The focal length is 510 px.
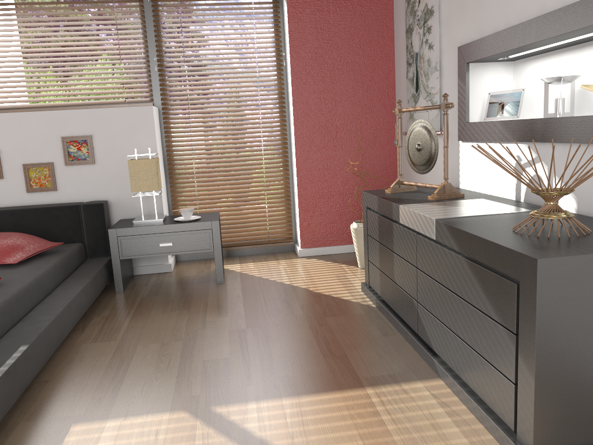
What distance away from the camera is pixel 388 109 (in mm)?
3935

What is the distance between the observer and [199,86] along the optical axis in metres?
3.90

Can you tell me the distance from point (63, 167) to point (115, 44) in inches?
39.5

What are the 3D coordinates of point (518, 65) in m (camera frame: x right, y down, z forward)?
(1.18, -0.84, 2.73)

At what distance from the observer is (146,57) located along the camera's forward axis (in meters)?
3.79

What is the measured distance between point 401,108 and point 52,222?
239 cm

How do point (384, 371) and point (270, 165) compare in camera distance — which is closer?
point (384, 371)

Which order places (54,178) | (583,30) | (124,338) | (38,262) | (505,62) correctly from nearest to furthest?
1. (583,30)
2. (124,338)
3. (505,62)
4. (38,262)
5. (54,178)

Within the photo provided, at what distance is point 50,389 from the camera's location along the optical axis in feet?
6.77

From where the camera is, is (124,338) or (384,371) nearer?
(384,371)

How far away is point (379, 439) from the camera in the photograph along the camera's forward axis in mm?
1609

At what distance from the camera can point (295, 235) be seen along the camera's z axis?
4210 mm

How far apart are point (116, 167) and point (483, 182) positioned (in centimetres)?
245

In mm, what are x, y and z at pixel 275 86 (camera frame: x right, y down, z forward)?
(-166, -1064, 4022)

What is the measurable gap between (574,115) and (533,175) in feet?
1.19

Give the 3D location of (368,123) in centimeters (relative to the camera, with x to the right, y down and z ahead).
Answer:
(55, -76, 393)

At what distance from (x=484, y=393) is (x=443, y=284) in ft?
1.36

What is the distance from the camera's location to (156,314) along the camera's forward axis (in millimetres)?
2874

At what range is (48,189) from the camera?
3.58 metres

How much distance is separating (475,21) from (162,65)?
7.40 feet

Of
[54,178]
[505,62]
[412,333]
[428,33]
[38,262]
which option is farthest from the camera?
[54,178]

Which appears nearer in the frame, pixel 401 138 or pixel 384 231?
pixel 384 231

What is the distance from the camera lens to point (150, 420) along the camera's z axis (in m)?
1.79
